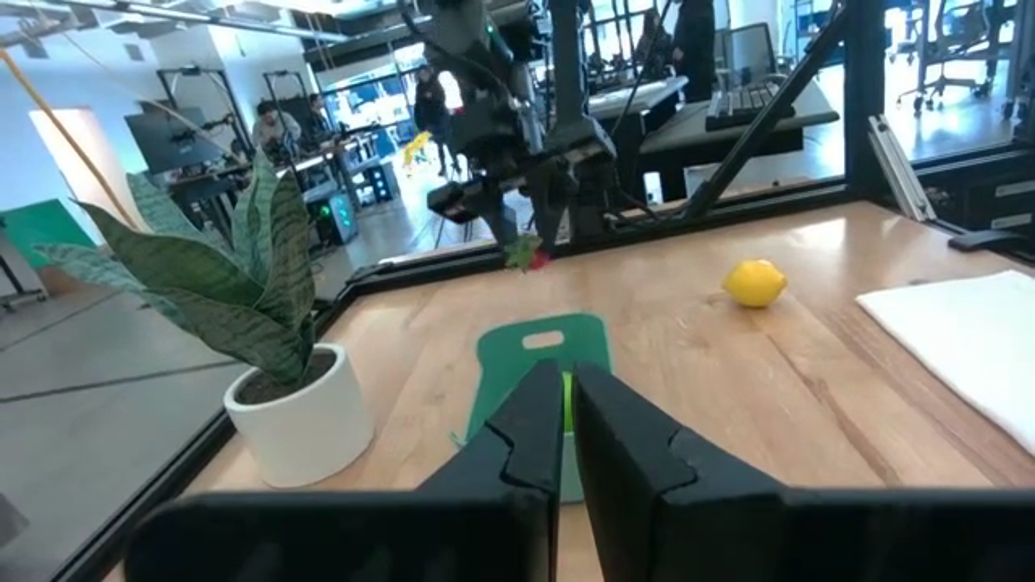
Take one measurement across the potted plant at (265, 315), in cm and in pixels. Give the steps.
True span: about 25.3 cm
Edges: (128, 176), (372, 423)
Span in the image = sqrt((372 - 128)^2 + (423 - 176)^2) = 347 px
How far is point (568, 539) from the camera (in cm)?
29.6
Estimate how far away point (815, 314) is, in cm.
45.2
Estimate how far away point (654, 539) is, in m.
0.06
